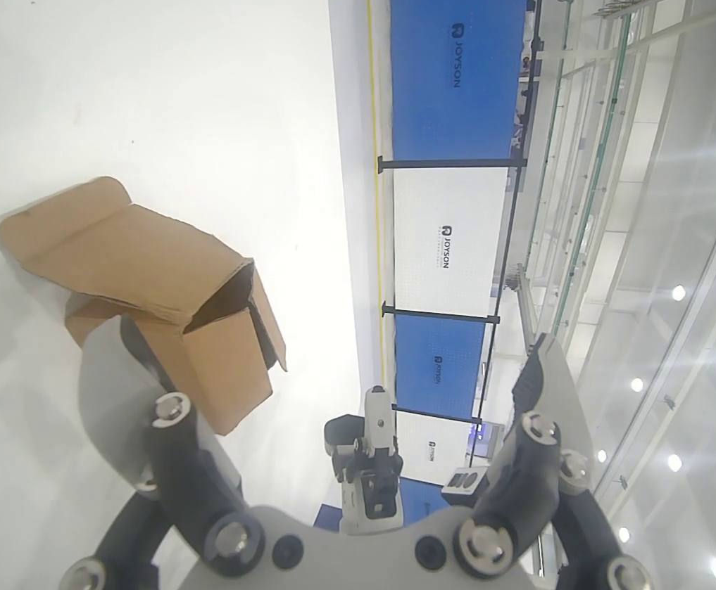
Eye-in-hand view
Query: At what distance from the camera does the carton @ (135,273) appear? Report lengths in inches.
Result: ~6.8 in
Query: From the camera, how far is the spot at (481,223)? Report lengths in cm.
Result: ~294.8 cm
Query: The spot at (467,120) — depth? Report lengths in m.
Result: ~2.672 m
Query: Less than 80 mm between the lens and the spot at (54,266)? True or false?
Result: false
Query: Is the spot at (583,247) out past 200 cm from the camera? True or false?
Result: true
